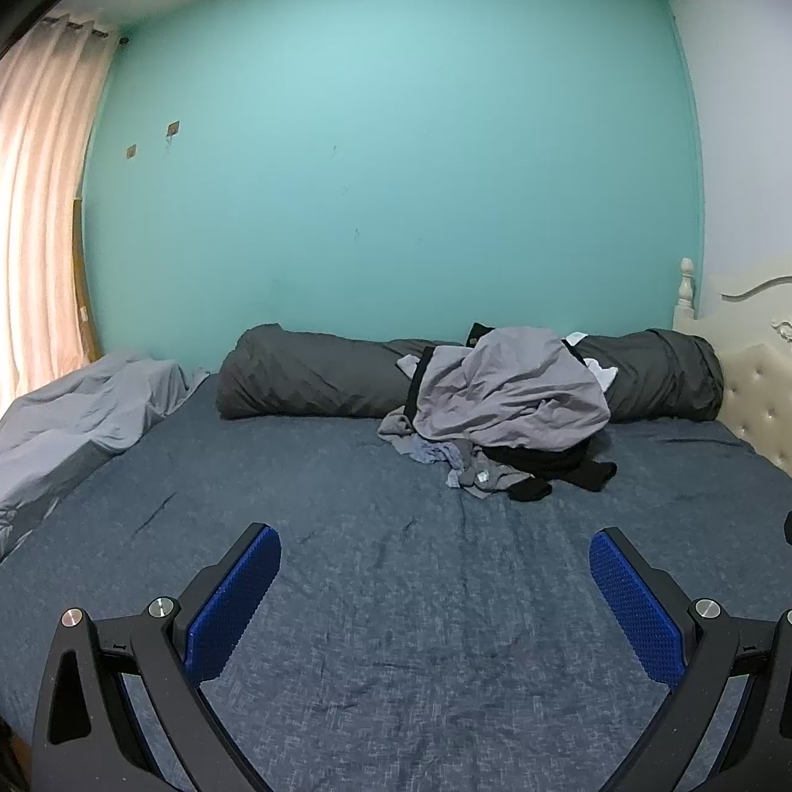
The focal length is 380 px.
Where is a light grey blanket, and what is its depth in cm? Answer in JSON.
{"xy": [519, 388], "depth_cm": 76.1}
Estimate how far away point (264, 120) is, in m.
0.887
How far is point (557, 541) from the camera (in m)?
0.638
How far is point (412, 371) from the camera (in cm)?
111.6
